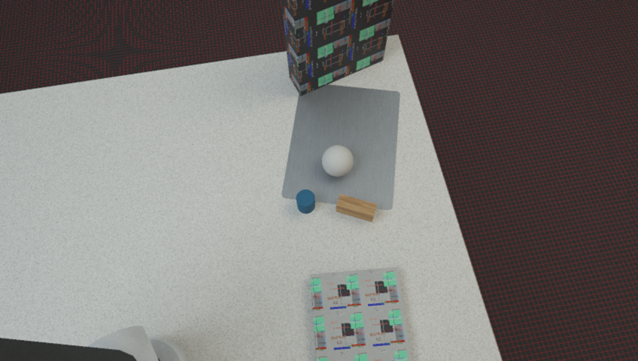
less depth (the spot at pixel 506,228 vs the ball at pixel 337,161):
ball at pixel 337,161
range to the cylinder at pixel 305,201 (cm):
79.8
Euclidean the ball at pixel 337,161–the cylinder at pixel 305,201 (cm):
9.0
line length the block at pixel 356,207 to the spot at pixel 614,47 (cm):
177.2
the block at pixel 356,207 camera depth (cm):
80.0
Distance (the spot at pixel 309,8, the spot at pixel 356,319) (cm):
49.6
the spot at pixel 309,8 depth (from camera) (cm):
73.3
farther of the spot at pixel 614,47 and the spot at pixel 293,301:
spot at pixel 614,47
